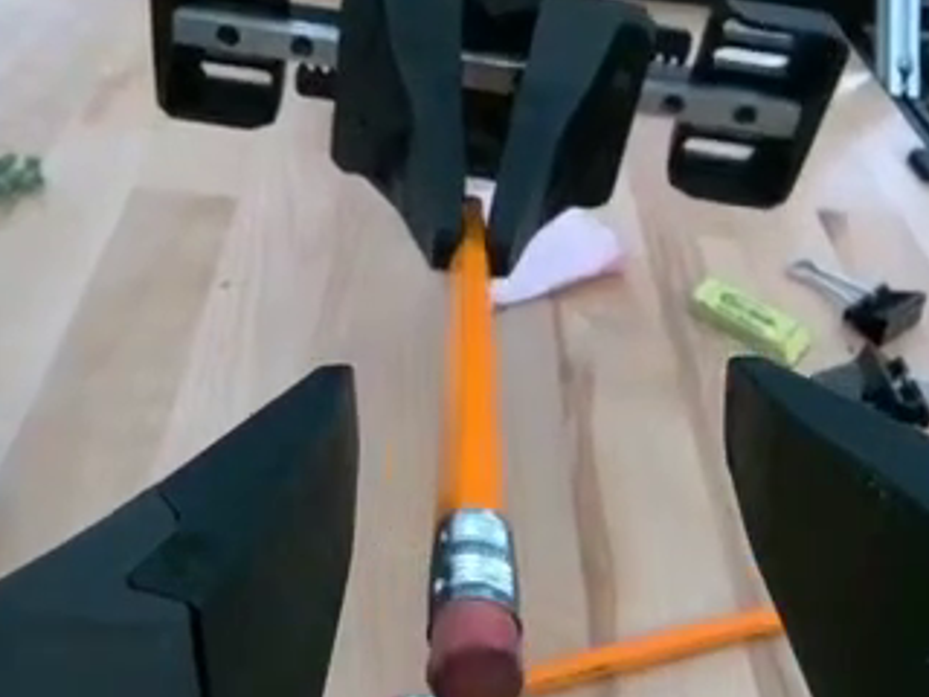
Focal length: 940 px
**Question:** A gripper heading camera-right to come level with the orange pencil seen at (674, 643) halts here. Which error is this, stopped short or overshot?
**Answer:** stopped short

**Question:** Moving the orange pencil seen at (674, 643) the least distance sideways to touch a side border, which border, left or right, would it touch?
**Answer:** right

